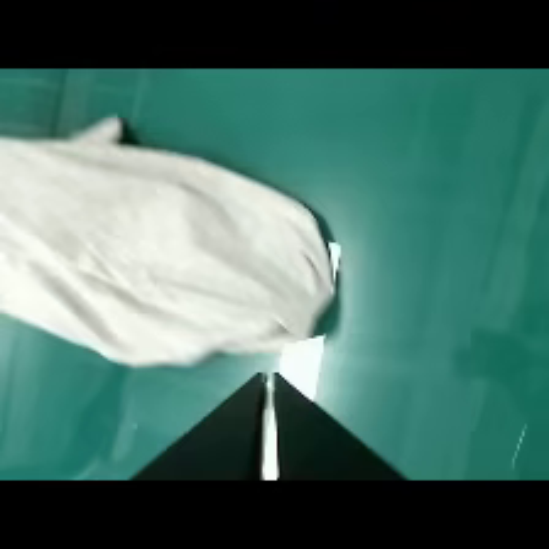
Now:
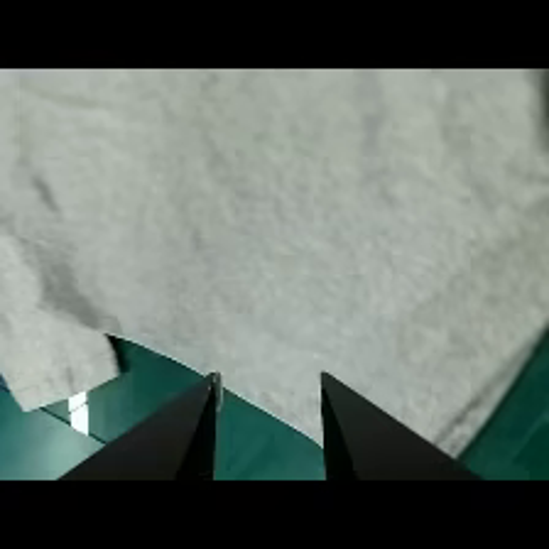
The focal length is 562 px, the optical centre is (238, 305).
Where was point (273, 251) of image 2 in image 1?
hidden
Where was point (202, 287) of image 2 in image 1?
hidden
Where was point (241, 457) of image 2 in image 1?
out of view
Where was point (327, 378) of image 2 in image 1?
on the gripper
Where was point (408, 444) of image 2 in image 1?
on the gripper
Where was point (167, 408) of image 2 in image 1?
on the gripper
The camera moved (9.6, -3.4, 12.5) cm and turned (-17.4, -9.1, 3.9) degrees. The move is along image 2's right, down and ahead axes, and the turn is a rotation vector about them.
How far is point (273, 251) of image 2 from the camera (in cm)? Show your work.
Same point in image 1: hidden, so can't triangulate
Depth by eye ≈ 33.7 cm
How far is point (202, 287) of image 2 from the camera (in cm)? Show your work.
Same point in image 1: hidden, so can't triangulate
Depth by eye ≈ 37.5 cm
